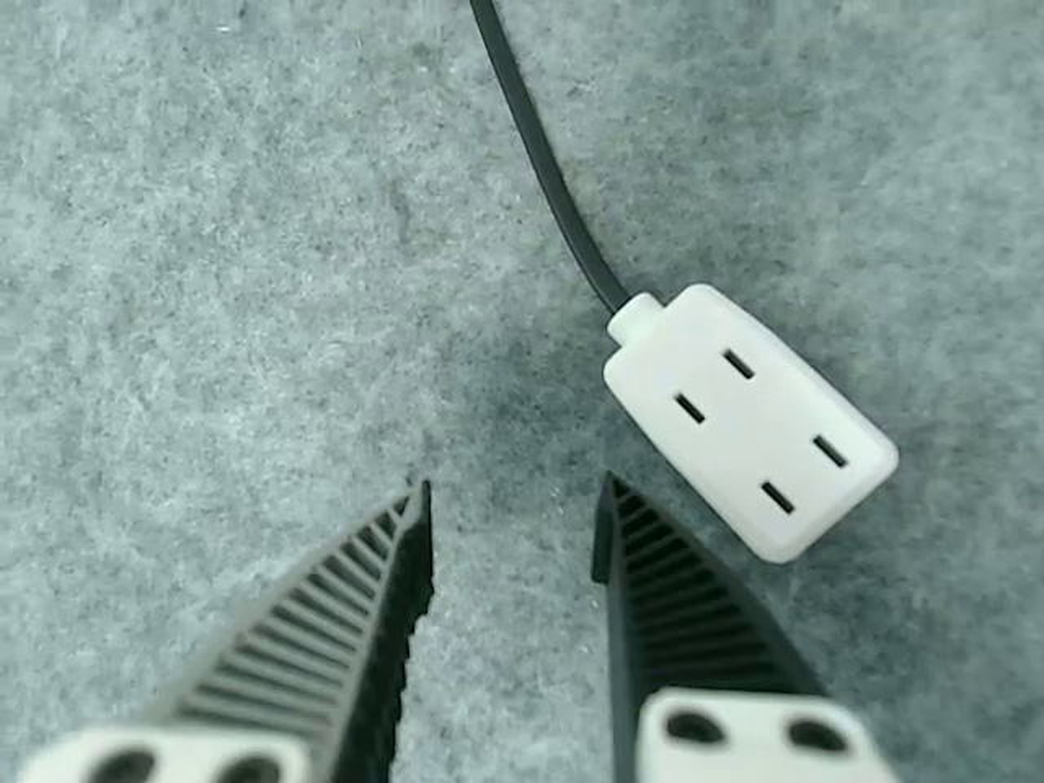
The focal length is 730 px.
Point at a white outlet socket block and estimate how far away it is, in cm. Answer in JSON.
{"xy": [780, 455], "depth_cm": 12.9}
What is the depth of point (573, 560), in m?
0.158
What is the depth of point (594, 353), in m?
0.161
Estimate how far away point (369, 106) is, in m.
0.179
